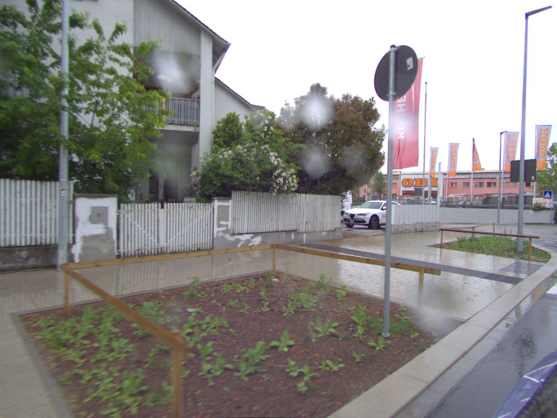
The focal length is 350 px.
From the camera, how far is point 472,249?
11861 mm

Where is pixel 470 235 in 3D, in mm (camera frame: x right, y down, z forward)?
(7658, 1040, 14376)

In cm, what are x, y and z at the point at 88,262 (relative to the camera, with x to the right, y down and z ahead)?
(-388, 105, 684)

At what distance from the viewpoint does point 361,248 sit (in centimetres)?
1069

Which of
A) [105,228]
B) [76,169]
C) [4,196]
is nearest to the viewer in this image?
[4,196]

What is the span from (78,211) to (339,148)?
8427 millimetres

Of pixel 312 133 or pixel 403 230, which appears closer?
pixel 312 133

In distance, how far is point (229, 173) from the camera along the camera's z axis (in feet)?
30.5

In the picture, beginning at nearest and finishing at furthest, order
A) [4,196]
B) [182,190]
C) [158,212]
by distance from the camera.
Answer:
[4,196] → [158,212] → [182,190]

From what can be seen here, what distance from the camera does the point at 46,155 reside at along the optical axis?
7221 mm

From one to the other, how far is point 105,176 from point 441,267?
26.0ft

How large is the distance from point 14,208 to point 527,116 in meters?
15.1

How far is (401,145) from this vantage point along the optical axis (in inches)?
713

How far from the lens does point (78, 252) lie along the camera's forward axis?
6712mm

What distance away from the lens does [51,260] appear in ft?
21.0

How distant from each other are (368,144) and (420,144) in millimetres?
6368

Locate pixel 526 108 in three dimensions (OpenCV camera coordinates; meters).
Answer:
(8.46, -3.31, 12.32)

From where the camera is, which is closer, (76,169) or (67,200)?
(67,200)

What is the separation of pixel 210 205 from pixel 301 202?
3640mm

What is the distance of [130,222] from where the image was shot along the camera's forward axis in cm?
756

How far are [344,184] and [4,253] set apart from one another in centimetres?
1028

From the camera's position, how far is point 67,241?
6.62 meters

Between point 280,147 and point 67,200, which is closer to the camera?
point 67,200
